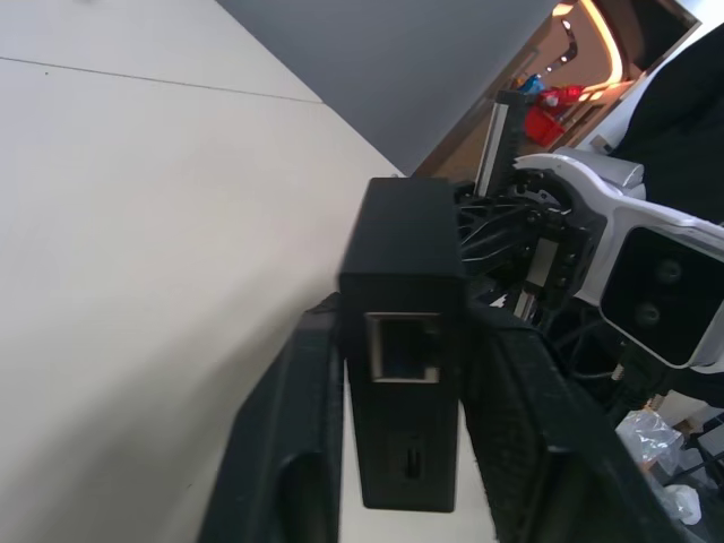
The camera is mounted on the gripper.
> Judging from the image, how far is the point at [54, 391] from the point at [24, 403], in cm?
~0.9 cm
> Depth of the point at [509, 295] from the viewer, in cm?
~17.2 cm
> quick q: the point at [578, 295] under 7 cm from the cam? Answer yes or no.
no
